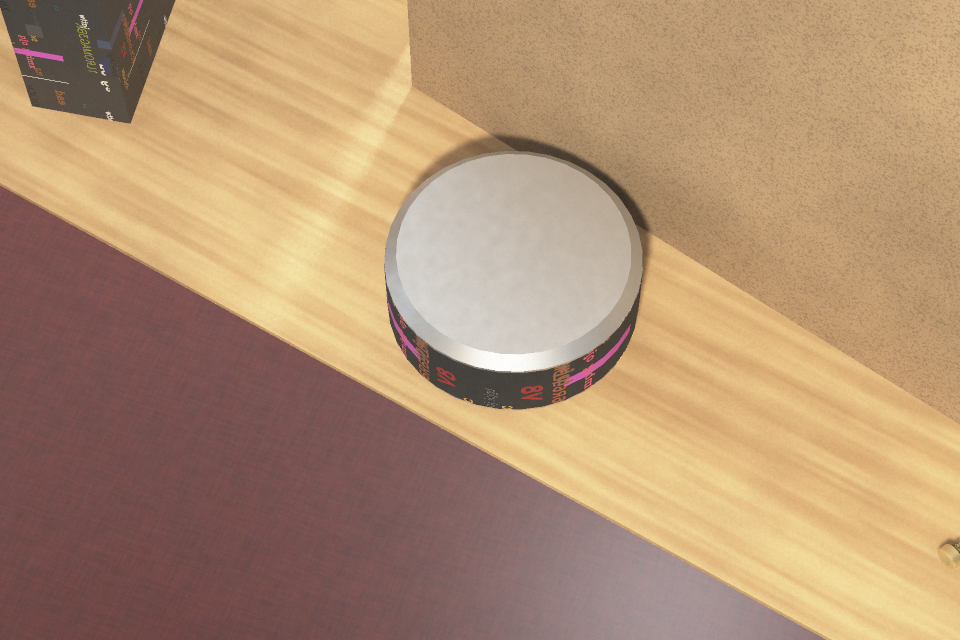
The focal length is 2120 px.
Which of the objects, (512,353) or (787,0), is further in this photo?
(512,353)

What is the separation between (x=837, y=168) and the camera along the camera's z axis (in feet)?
2.086

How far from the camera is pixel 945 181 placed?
1.990 ft

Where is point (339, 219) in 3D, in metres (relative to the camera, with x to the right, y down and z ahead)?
(-0.049, -0.035, 0.740)

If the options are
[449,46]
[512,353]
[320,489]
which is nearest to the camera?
[512,353]

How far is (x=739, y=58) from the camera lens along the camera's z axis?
2.056ft

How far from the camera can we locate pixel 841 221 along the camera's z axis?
2.150 ft

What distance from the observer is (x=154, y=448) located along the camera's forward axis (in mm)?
1732

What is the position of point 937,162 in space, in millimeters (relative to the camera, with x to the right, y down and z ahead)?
(130, -45, 602)

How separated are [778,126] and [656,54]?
0.045 meters

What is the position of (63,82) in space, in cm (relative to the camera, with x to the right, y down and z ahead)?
(-14.7, -8.4, 74.6)

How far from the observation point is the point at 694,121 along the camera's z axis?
2.188 feet

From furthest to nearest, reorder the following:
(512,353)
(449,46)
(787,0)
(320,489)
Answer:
(320,489), (449,46), (512,353), (787,0)

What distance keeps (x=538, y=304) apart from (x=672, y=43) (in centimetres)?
9.6

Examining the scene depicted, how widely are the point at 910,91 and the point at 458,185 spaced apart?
0.174 metres

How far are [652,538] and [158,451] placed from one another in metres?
1.100

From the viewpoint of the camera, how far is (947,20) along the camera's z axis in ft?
1.820

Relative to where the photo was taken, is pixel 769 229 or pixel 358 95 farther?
pixel 358 95

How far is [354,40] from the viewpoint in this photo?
77.9 centimetres

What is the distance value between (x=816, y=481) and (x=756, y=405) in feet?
0.108

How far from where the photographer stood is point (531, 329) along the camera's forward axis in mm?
677

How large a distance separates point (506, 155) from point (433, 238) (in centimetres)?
4.1
